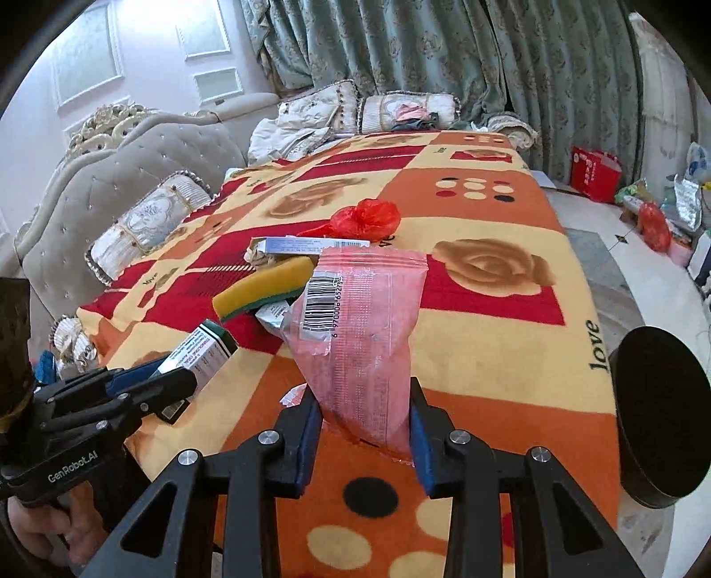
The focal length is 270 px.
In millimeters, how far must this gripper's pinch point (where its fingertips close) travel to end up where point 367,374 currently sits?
39

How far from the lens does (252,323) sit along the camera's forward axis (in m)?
0.29

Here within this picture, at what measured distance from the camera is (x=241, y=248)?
433 mm

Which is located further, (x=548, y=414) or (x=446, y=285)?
(x=446, y=285)

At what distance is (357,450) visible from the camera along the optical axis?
0.17m

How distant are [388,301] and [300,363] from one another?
0.130ft

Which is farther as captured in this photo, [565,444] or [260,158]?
[260,158]

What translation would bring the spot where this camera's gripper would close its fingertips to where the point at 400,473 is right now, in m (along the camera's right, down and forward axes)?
(0.026, 0.065, 0.025)

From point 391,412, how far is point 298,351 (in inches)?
1.60

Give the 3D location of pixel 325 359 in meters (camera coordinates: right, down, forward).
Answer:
(-0.011, 0.016, 0.097)

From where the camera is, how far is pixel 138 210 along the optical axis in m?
0.81

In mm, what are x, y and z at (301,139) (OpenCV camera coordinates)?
(-360, -1121, 1459)

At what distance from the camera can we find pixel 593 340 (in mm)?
179

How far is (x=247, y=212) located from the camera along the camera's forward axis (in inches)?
22.92

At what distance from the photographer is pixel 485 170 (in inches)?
19.33

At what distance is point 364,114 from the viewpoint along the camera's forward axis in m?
1.47

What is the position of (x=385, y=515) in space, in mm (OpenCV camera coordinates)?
(17, 123, 137)

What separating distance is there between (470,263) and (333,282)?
22.8cm

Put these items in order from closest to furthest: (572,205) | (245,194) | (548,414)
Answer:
(548,414) < (245,194) < (572,205)

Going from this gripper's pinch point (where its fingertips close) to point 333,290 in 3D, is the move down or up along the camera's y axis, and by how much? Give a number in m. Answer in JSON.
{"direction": "up", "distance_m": 0.046}

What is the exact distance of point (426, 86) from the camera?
129.5 centimetres

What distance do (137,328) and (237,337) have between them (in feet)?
0.82

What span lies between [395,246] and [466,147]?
570mm

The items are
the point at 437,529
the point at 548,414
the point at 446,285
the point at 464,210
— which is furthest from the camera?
the point at 464,210

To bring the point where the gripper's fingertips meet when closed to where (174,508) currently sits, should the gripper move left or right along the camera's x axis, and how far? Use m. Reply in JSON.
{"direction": "left", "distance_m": 0.047}

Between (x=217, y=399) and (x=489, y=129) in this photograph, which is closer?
(x=217, y=399)

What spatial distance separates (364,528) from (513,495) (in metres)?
0.11
